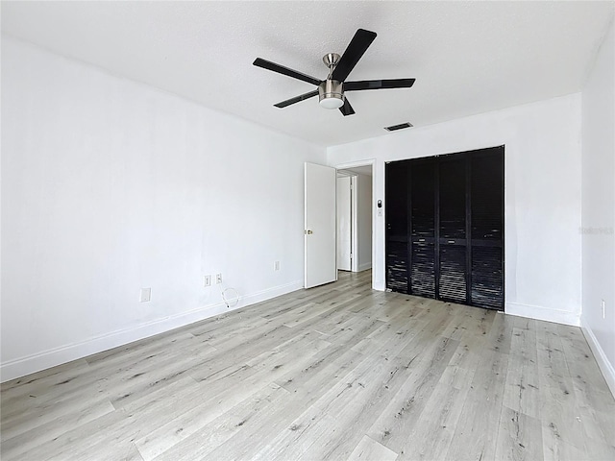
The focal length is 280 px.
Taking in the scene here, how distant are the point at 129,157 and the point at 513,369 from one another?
3.68 m

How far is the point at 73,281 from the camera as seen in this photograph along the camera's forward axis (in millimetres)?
2268

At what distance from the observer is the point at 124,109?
8.35 feet

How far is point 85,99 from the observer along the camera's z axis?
7.61 ft

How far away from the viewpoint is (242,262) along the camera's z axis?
3.63 meters

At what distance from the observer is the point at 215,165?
3307 millimetres

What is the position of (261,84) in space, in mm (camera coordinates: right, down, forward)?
(-438, -1396, 2668)

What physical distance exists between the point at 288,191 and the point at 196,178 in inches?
60.1

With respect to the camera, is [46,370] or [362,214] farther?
[362,214]

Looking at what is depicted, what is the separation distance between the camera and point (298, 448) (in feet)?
4.56

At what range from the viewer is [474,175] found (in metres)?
3.54

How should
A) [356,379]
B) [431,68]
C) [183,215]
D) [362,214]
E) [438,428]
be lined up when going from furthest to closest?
[362,214], [183,215], [431,68], [356,379], [438,428]

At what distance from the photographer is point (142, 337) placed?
2.69m

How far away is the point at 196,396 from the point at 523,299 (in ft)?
11.6

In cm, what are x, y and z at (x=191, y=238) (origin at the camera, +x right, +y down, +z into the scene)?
(-128, 9, 309)

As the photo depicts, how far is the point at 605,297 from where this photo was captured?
6.71 ft

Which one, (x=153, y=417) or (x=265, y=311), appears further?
(x=265, y=311)

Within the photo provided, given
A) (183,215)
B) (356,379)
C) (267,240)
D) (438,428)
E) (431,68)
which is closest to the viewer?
(438,428)

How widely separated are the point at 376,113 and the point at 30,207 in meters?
3.43

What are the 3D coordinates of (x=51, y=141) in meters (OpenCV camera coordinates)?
(-1.98, -0.69, 2.16)

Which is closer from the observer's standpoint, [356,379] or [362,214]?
[356,379]

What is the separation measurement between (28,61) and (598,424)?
435 cm

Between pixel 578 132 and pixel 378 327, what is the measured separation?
115 inches
